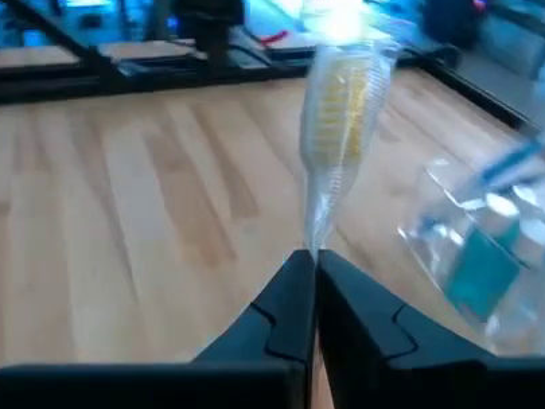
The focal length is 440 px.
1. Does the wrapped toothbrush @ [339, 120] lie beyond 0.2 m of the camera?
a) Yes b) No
b
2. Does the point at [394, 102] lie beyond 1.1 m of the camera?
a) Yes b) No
b
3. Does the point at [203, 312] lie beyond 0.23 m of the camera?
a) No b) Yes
b
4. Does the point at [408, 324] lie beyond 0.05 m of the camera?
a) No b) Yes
b
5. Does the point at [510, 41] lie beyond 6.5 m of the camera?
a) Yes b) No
b
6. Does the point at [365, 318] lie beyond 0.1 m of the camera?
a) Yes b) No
b
